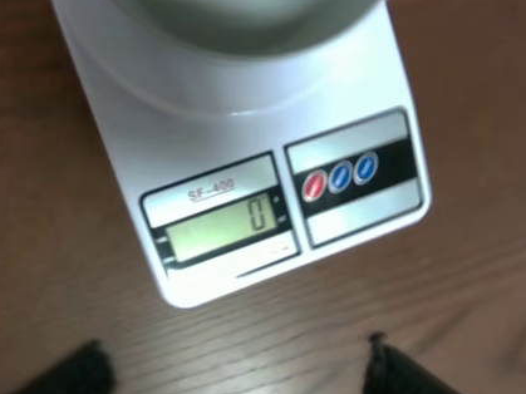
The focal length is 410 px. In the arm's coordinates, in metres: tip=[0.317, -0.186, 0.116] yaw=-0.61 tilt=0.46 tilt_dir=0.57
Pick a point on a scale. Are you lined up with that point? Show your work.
Scale: at (260, 133)
Going straight down, the gripper lands at: (198, 283)
Error right in the picture ≈ 0.028 m
Error up in the picture ≈ 0.073 m
Picture right, in the arm's axes = (cos(yaw), sin(yaw)) = (cos(-0.61), sin(-0.61)) = (0.820, -0.573)
Picture up, in the arm's axes = (-sin(yaw), cos(yaw)) = (0.573, 0.820)
Move = error right · picture right + error up · picture up = 0.028 · (0.820, -0.573) + 0.073 · (0.573, 0.820) = (0.065, 0.044) m
Goal = tip + move = (0.317, -0.186) + (0.065, 0.044) = (0.382, -0.142) m
Distance to move = √(0.065² + 0.044²) = 0.078 m
Lined up (within 0.02 m)? 0.078 ≥ 0.02, so no
